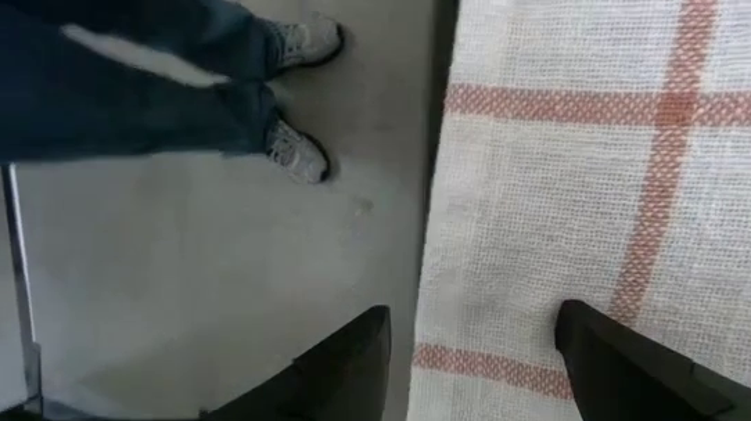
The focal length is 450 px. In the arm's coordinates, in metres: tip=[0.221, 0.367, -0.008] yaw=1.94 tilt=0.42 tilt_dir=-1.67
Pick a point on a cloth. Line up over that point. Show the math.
Cloth: at (657, 189)
Spot straight below the gripper: (491, 313)
Error right in the image ≈ 0.038 m
Error up in the image ≈ 0.034 m
Image right, in the arm's axes = (cos(yaw), sin(yaw)) = (cos(1.94), sin(1.94)) = (-0.361, 0.933)
Image up, in the arm's axes = (-sin(yaw), cos(yaw)) = (-0.933, -0.361)
Move = error right × image right + error up × image up = 0.038 × (-0.361, 0.933) + 0.034 × (-0.933, -0.361) = (-0.045, 0.023) m
Target = tip + move = (0.221, 0.367) + (-0.045, 0.023) = (0.176, 0.390) m
Distance to move = √((-0.045)² + 0.023²) = 0.051 m
Lined up to begin with (within 0.02 m)? 0.051 ≥ 0.02, so no
